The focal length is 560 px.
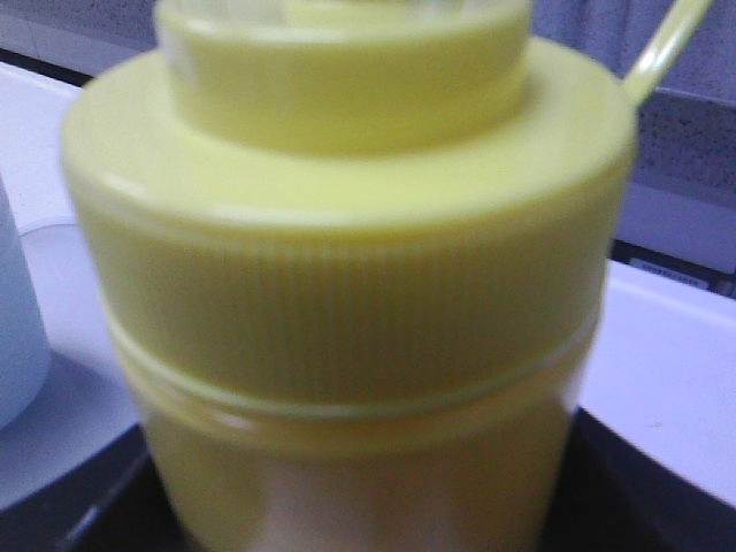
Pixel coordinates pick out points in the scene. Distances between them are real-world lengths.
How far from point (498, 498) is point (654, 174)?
0.26m

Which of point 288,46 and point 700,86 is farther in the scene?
point 700,86

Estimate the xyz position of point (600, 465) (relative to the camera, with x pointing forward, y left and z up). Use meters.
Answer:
(0.080, -0.033, -0.028)

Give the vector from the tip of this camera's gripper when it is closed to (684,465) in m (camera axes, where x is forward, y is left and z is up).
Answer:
(0.096, -0.116, -0.044)

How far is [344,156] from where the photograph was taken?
5.0cm

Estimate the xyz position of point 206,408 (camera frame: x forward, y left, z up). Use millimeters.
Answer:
(47, 13, -12)

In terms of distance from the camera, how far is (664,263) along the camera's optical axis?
31.0cm

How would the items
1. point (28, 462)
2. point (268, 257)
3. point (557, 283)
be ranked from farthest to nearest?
point (28, 462)
point (557, 283)
point (268, 257)

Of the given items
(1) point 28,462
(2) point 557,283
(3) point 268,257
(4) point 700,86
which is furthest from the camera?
(4) point 700,86

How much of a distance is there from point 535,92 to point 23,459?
0.18 meters

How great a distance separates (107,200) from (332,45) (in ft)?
0.07

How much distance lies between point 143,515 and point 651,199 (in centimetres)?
28.9

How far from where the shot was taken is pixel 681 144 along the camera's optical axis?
0.26m

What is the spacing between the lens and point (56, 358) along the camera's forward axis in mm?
204

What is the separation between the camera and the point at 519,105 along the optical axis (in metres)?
0.07

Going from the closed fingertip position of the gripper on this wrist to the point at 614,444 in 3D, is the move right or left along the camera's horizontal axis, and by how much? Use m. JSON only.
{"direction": "right", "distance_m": 0.035}

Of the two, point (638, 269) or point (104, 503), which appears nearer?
point (104, 503)

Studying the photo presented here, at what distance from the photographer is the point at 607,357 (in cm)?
25.6

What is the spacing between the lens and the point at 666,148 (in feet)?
0.86

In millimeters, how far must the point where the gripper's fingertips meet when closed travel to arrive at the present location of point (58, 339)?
150

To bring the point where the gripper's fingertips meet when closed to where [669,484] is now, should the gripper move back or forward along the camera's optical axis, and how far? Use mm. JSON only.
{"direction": "back", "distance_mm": 42}

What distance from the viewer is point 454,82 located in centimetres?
5.6

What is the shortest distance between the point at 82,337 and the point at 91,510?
0.527 feet

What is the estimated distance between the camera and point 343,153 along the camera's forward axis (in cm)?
5.0

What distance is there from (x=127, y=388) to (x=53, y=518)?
0.14 m

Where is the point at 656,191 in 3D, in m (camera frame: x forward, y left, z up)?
(0.291, -0.149, 0.036)

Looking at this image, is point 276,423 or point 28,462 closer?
point 276,423
